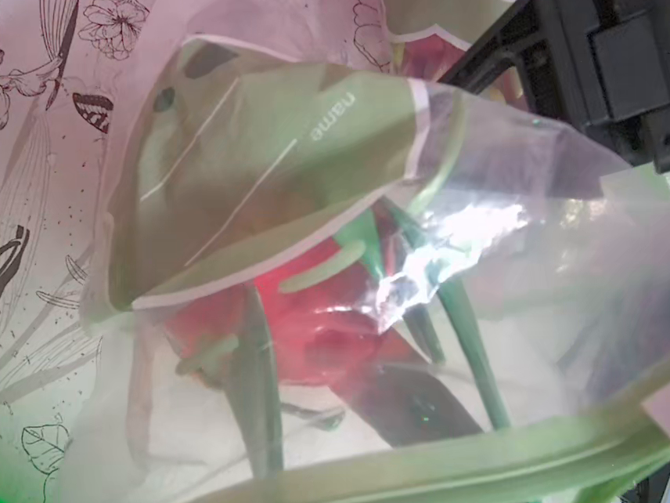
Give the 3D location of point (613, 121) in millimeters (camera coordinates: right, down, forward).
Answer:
(89, -40, 182)

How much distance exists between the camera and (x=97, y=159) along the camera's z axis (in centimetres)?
37.8

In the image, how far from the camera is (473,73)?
0.20 meters

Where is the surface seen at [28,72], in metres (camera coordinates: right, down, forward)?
(-0.233, -0.127, 0.375)

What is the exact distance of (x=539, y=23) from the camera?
0.18 metres

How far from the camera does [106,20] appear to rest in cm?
39.8

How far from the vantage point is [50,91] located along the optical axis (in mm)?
377

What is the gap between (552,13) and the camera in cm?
17.8

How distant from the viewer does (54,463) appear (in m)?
0.34

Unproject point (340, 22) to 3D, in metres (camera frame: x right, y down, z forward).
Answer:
(0.001, -0.185, 0.454)

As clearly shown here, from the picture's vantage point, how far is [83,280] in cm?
36.0

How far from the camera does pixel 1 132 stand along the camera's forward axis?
0.36 metres
